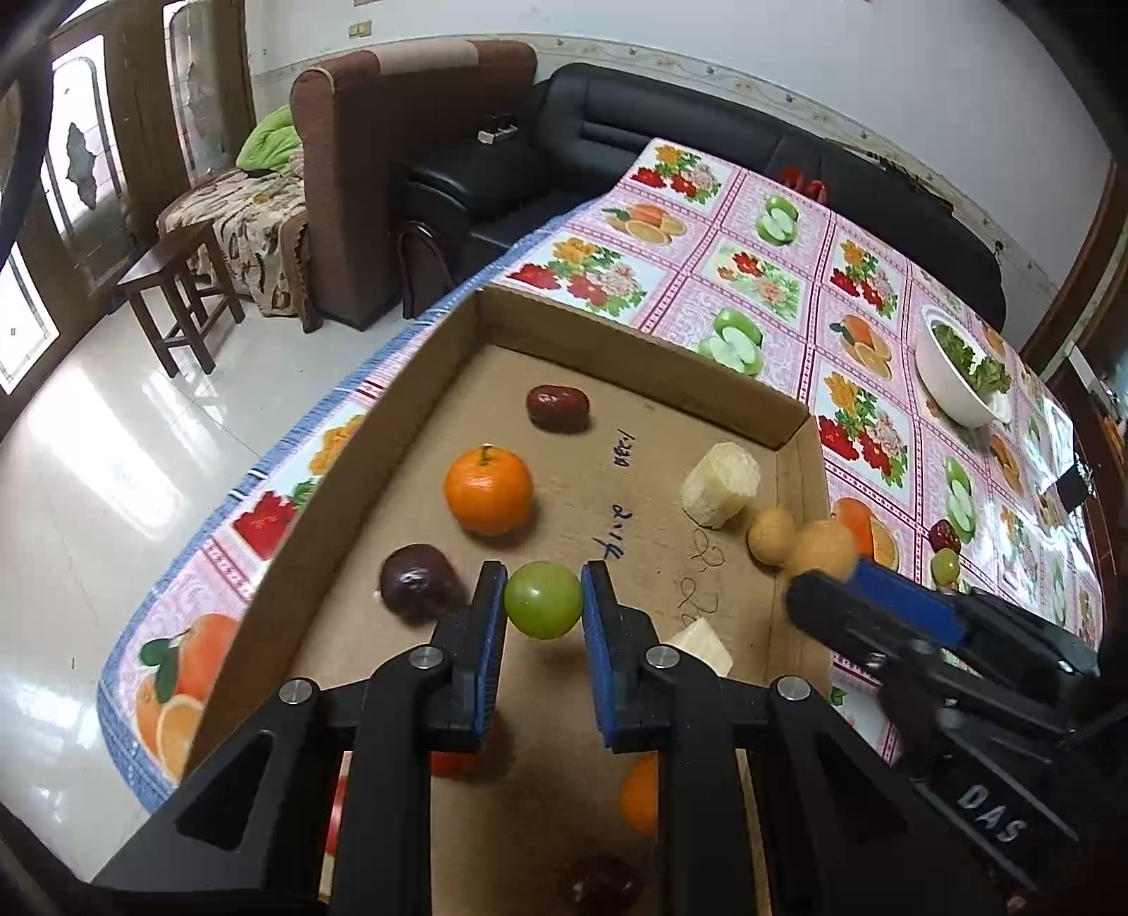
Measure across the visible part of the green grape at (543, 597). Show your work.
Physical span ≈ 2.1 cm
Edges: (543, 561), (543, 639)
Span in pixels = 639 - 561 = 78 px
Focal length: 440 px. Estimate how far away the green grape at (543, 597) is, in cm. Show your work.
Depth = focal length * physical span / span in pixels = 440 * 2.1 / 78 = 11.8 cm
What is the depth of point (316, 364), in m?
1.298
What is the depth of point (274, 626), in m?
0.129
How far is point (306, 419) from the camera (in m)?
0.217
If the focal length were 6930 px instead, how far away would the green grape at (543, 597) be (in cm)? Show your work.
Depth = focal length * physical span / span in pixels = 6930 * 2.1 / 78 = 186.6 cm
